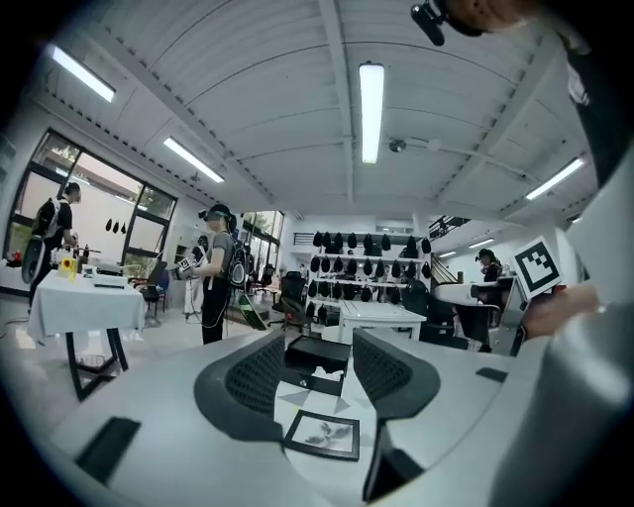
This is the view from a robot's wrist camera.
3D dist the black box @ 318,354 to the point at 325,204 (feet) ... 10
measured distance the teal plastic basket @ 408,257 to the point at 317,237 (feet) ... Not visible
